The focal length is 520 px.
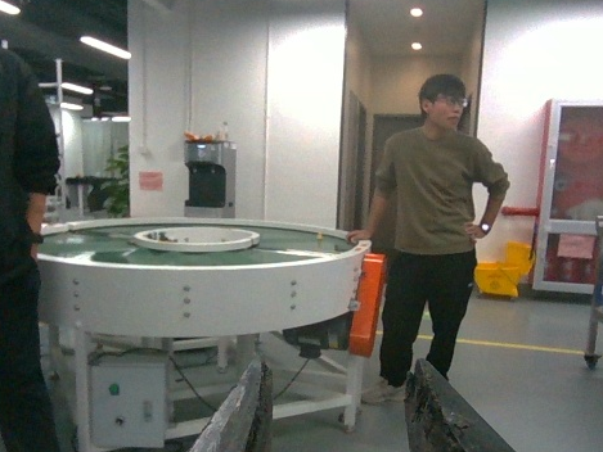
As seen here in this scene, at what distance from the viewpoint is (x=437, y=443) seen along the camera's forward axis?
8.0 cm

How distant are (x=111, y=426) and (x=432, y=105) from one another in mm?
1847

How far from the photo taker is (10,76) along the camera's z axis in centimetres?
134.5

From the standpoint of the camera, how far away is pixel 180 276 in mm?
1637

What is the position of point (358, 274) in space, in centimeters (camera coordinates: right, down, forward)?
(22.9, 20.0, 210.1)

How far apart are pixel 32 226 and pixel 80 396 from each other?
0.61 meters

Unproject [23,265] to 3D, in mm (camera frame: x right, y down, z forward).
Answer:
(-805, 114, 1466)

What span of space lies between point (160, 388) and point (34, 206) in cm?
72.8

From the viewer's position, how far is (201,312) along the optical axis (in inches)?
65.12

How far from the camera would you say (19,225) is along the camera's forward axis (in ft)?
4.75

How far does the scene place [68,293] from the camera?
1663 millimetres

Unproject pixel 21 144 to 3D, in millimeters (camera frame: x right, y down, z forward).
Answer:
(-756, -220, 1386)

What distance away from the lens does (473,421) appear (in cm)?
7.8

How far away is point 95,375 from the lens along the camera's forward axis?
170.4 centimetres

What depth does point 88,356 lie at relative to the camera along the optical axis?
66.76 inches

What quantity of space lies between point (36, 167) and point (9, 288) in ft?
1.17
